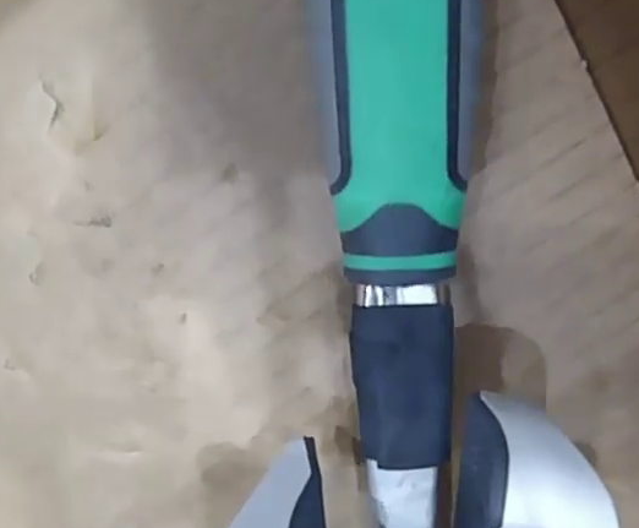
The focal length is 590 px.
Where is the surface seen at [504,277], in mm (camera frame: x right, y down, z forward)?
(43, 3, 138)

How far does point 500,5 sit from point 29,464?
0.156 meters

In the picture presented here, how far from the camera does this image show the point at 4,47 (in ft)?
0.472

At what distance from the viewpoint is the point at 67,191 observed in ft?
0.480

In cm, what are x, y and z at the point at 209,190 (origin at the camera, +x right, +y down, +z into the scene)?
(-2.4, -1.5, 14.4)

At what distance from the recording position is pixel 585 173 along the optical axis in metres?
0.133

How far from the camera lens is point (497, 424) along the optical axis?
10.2 cm

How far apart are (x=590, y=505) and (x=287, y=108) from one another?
0.337 feet

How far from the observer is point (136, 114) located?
0.143 metres

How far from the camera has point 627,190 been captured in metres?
0.132

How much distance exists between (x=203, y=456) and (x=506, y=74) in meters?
0.115

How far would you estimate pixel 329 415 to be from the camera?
0.147 meters

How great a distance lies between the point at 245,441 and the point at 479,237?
0.252 ft

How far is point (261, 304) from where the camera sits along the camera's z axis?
145 millimetres

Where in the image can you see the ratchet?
[394, 12]
